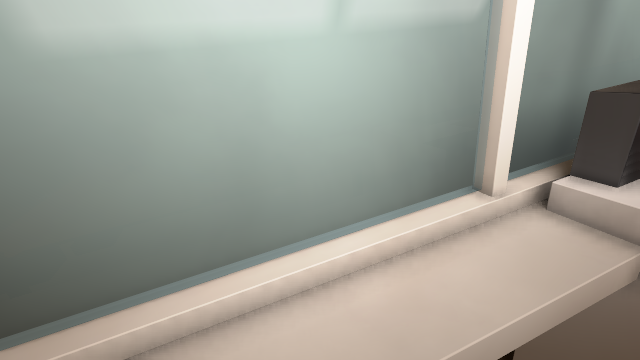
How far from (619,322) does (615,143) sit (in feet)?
0.84

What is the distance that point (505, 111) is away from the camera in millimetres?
385

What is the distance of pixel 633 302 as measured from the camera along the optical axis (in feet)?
1.21

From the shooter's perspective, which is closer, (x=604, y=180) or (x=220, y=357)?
(x=220, y=357)

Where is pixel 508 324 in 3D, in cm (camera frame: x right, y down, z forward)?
(19.0, 14.6, 27.6)

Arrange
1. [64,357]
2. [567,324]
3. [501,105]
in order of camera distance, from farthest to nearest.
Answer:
1. [567,324]
2. [501,105]
3. [64,357]

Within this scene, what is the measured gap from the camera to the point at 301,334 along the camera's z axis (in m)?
0.29

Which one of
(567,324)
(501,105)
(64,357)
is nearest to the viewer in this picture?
(64,357)

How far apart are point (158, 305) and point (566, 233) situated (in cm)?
54.4

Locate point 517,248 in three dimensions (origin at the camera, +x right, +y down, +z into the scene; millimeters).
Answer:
(269, 93, 373)

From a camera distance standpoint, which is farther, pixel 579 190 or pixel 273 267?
pixel 579 190

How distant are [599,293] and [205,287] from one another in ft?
1.57

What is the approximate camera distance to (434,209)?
42.5cm

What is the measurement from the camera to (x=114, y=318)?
30.3 cm

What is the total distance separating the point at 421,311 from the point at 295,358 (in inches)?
5.65

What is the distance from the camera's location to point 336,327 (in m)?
0.30

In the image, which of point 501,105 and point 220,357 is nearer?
point 220,357

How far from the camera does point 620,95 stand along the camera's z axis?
0.36 metres

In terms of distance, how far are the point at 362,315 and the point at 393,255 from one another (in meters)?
0.11

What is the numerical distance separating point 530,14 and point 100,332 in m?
0.62

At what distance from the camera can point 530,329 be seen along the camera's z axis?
0.30 meters

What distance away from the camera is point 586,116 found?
0.40m

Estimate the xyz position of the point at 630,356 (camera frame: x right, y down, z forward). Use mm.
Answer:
(440, 250, 388)
